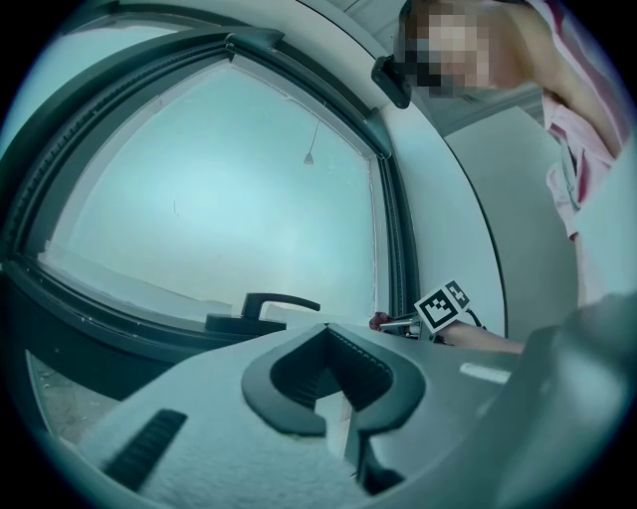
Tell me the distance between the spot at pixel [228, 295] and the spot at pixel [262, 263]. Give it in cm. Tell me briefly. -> Estimated: 7.9 cm.
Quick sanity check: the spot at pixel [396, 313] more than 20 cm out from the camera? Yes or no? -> Yes.
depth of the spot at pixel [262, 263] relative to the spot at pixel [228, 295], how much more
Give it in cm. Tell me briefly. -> Around 4.8 cm deeper.
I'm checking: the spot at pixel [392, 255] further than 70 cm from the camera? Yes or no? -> No.
